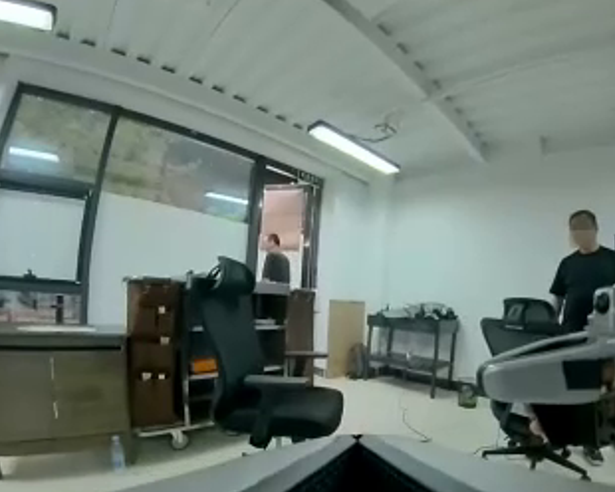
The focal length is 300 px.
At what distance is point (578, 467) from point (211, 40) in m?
3.875

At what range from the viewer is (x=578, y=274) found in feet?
4.767

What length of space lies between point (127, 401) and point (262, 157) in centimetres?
292.0

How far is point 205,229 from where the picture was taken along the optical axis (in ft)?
10.357

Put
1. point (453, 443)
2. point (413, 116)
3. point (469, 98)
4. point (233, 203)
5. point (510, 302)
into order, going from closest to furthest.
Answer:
1. point (510, 302)
2. point (453, 443)
3. point (469, 98)
4. point (413, 116)
5. point (233, 203)

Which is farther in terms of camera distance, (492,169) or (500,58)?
(492,169)

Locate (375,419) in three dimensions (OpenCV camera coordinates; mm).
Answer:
(539, 1443, 2179)

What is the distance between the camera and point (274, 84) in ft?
9.023

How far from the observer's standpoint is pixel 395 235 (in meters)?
3.921

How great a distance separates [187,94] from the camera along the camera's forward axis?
2690mm

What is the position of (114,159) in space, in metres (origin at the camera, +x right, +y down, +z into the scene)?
(-1.790, -0.832, 2.638)

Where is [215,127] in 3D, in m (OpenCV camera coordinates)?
(-0.962, -1.226, 3.098)

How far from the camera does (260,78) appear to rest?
8.793 ft

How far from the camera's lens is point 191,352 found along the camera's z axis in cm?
191.3

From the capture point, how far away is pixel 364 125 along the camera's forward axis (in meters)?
3.248

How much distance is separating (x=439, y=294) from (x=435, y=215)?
1.007m

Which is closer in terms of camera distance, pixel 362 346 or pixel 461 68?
pixel 461 68

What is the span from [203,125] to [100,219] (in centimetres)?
133.8

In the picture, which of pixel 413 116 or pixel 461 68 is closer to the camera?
pixel 461 68

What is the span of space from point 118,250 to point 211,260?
3.002 ft

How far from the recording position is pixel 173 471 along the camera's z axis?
1332 millimetres

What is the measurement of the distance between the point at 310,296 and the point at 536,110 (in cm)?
275.3

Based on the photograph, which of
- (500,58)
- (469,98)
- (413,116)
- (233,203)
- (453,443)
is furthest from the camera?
(233,203)
